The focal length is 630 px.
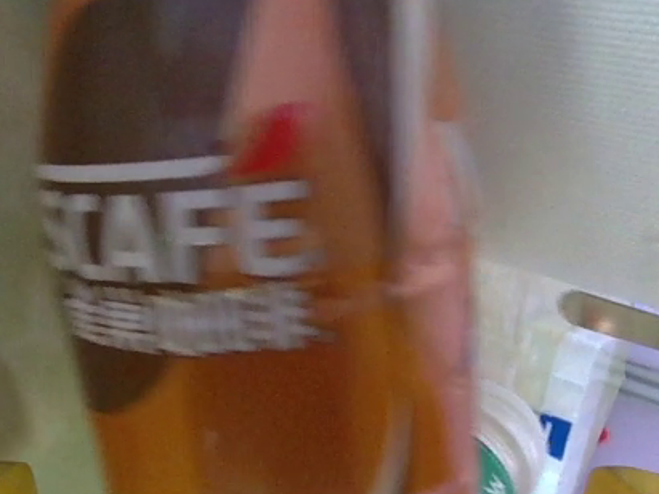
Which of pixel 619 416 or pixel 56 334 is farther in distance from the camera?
pixel 619 416

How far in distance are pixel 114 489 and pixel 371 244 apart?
0.04 metres

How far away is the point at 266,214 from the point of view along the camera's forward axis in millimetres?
56

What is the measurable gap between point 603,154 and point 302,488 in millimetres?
84

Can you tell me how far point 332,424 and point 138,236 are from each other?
0.03 metres

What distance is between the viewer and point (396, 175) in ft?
0.20

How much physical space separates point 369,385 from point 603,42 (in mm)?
74

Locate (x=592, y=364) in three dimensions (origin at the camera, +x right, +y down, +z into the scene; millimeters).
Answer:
(167, 75, 406)

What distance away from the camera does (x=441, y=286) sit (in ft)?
0.21

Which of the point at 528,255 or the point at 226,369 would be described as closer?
the point at 226,369

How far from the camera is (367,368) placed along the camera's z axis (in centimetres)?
6.0

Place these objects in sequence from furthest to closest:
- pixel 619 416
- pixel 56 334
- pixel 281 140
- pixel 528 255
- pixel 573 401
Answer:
pixel 619 416, pixel 573 401, pixel 528 255, pixel 56 334, pixel 281 140

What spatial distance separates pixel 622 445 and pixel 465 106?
68.7cm

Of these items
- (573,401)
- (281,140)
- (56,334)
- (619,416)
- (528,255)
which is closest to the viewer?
(281,140)

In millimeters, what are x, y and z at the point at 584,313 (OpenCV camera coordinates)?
(66, 17, 167)

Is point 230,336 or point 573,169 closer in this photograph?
point 230,336

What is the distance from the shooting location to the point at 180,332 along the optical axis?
5.8cm

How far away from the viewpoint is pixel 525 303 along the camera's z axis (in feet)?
1.02

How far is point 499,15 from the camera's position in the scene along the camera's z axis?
108mm

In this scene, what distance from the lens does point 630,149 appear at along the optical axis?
0.11m

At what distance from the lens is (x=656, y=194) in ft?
0.38

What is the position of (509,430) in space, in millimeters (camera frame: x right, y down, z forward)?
(52, 53, 183)

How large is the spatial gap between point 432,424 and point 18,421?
6.9cm
